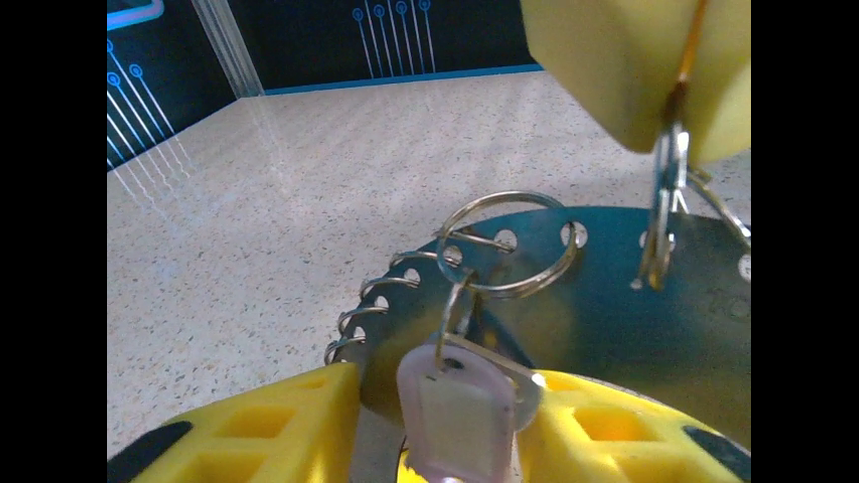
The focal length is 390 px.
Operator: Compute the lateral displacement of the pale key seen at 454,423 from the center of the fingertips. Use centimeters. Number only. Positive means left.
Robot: -0.4
